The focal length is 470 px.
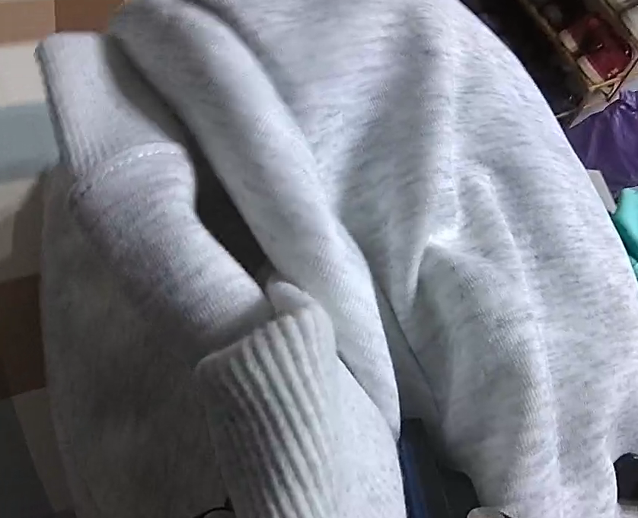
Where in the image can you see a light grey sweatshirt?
[390, 193]

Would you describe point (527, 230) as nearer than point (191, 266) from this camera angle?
No

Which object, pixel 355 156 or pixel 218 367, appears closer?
pixel 218 367

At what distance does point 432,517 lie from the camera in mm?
79

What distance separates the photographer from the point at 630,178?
103.9 centimetres

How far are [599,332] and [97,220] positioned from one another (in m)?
0.132

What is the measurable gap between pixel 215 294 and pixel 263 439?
1.09 inches

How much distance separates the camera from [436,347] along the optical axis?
10.5 centimetres

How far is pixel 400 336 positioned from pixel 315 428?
4.3 cm

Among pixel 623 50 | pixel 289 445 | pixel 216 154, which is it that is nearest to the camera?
pixel 289 445

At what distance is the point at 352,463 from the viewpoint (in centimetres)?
7.7

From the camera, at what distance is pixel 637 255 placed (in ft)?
1.368

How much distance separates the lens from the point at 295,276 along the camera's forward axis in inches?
3.74

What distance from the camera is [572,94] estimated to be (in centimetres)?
119.0

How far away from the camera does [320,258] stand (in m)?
0.095

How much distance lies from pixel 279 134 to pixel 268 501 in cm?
7.5

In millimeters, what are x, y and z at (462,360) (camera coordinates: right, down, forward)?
(33, 23, 102)

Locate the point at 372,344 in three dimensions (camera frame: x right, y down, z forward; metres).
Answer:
(0.011, 0.017, 0.095)
